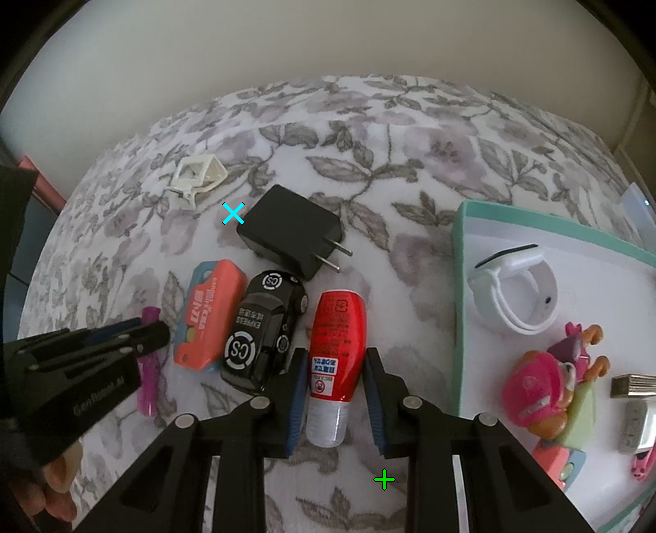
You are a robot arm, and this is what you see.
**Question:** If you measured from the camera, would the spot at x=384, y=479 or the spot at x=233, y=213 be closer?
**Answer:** spot at x=384, y=479

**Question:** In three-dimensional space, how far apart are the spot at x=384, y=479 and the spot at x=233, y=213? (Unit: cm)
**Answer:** 21.0

